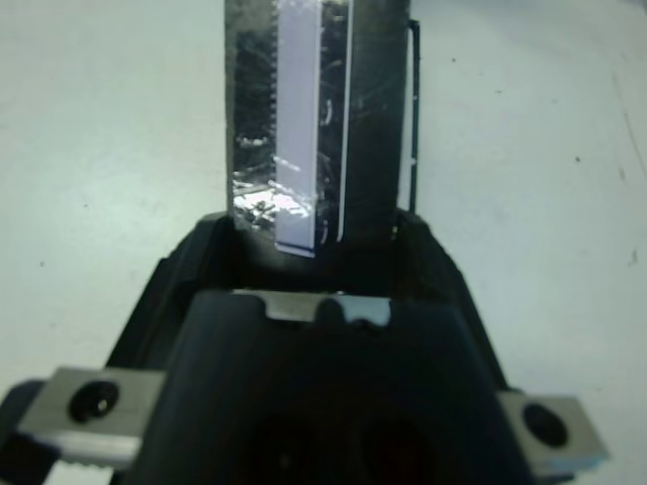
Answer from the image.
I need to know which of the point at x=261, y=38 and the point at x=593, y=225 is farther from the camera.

The point at x=593, y=225 lies farther out.

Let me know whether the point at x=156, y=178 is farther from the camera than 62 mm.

yes

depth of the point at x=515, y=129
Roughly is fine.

The depth is 183 mm.

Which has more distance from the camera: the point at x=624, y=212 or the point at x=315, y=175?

My answer is the point at x=624, y=212.

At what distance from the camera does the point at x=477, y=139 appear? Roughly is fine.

It's roughly 176 mm from the lens.

